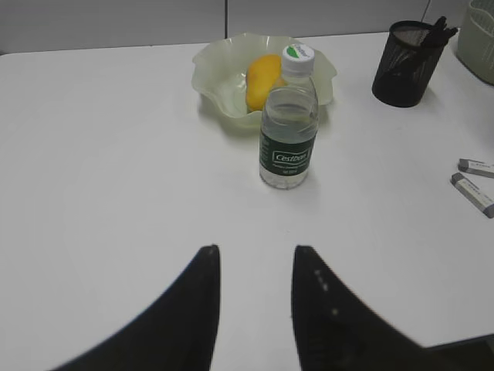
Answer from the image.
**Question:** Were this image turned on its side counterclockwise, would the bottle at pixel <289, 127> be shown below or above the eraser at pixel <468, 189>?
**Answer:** Below.

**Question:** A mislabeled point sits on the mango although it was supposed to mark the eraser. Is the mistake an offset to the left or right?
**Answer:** Left.

